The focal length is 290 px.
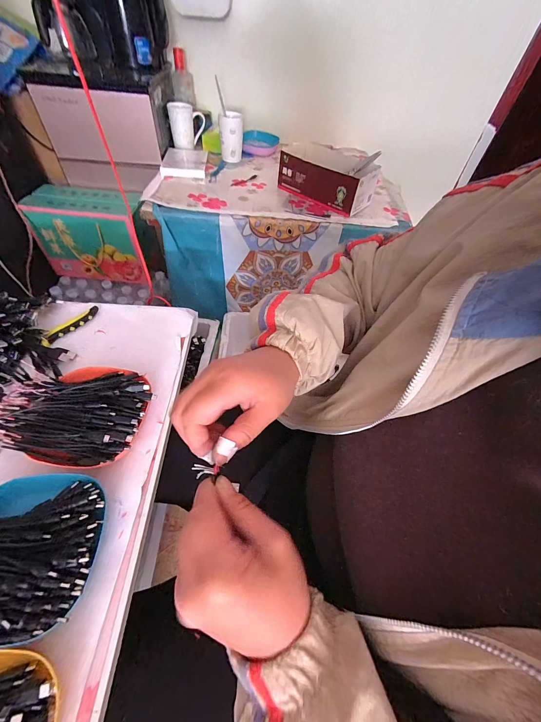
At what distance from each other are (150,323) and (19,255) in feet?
2.229

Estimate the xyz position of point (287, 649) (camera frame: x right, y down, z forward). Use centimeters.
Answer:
(1.0, 17.0, 16.9)

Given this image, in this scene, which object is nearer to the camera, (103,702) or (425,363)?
(425,363)

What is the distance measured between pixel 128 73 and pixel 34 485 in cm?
106.5

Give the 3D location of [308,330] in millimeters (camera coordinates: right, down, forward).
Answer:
(36, -29, 270)

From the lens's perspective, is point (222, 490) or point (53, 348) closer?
point (222, 490)

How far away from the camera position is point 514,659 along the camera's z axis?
5.00 inches

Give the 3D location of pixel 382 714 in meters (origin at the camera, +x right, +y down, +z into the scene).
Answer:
(0.061, 0.191, 0.155)

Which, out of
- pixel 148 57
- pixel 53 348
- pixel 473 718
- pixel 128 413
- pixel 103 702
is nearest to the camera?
pixel 473 718

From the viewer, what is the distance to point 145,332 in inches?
19.60

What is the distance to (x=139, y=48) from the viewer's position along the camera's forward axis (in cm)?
77.1

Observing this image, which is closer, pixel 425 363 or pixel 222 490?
pixel 425 363

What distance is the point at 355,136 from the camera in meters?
1.247

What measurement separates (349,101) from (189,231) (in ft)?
2.833

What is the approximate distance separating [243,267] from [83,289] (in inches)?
22.14

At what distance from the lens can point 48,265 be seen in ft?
3.105

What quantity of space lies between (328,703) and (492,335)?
0.740ft

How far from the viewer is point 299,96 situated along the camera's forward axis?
108.1 cm

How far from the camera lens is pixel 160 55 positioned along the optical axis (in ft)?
2.667

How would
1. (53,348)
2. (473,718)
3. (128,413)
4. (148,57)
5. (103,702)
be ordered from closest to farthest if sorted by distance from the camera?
(473,718) < (103,702) < (128,413) < (53,348) < (148,57)

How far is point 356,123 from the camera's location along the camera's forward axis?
1.185 meters

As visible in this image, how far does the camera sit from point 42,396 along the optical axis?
14.11 inches

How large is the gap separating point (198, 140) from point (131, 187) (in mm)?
277
